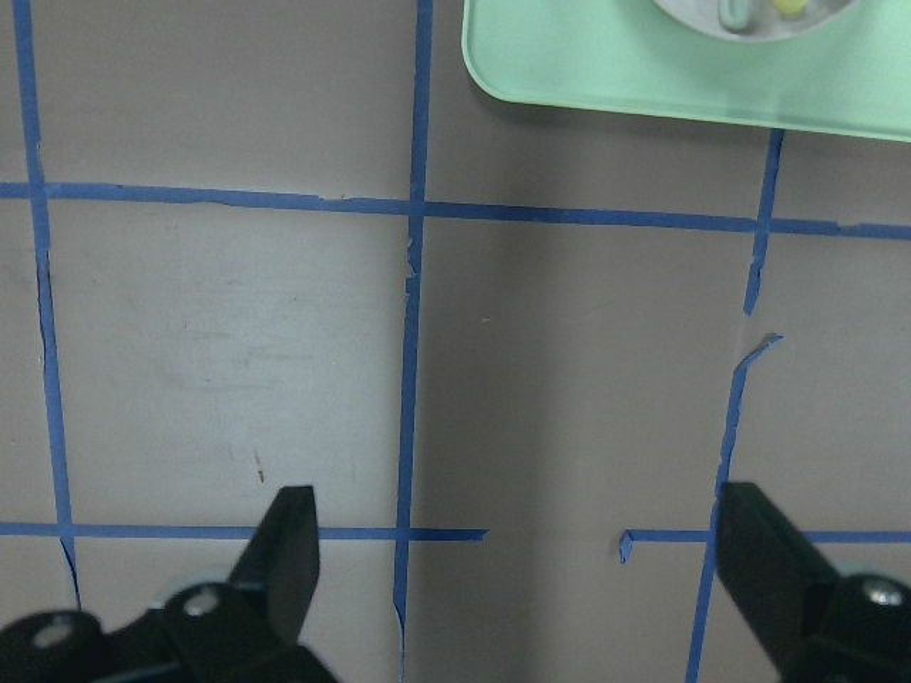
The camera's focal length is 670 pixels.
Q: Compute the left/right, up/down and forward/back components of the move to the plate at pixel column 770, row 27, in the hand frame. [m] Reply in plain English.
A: Along the gripper's own axes, the plate at pixel column 770, row 27 is offset from the fingertips by 0.173m right, 0.177m up and 0.307m forward.
